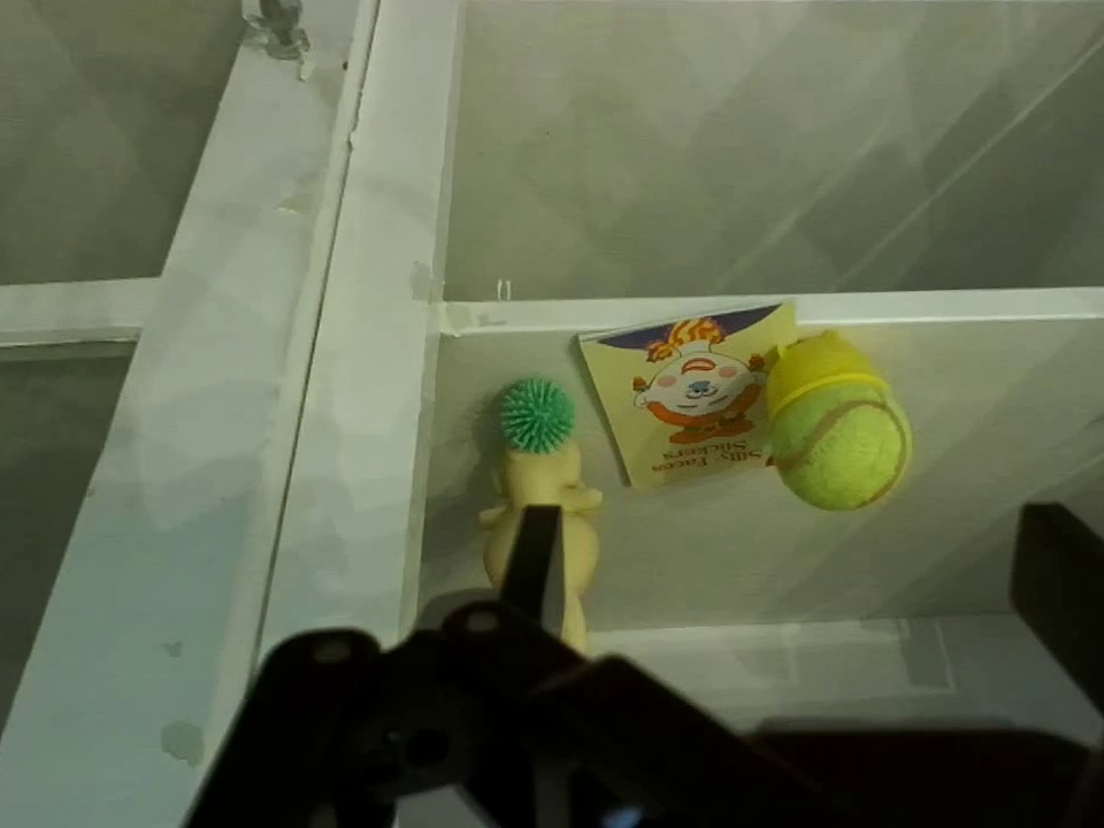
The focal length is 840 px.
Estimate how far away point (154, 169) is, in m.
0.611
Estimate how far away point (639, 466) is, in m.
0.494
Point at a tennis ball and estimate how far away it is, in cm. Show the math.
Position in the image: (845, 453)
Edges: (781, 475), (903, 415)
Span in the image = √((903 − 781)² + (475 − 415)²) = 136 px
Real span ≈ 6.0 cm
Distance = focal length × real span ÷ span in the image = 840 × 6.0 ÷ 136 = 37.1 cm
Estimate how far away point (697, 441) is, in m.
0.479
